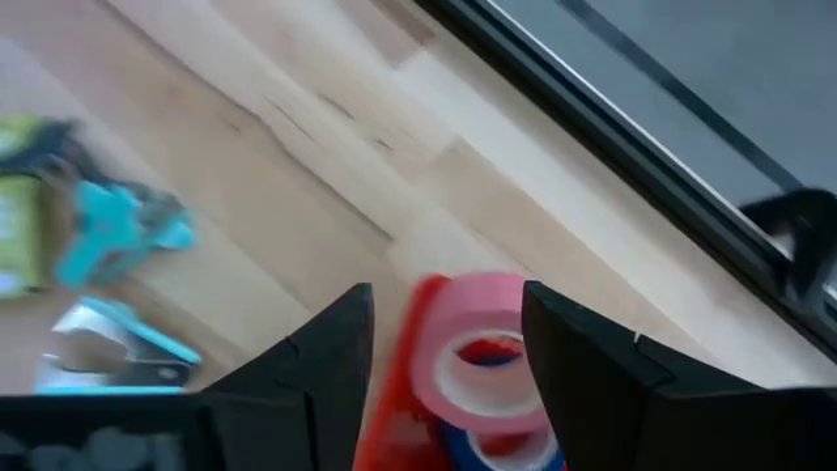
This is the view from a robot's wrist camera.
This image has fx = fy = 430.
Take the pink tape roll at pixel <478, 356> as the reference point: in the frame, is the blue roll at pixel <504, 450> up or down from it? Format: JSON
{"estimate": "down"}
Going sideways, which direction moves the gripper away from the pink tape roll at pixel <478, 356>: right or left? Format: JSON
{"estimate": "left"}
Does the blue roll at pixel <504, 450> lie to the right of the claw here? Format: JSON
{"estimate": true}
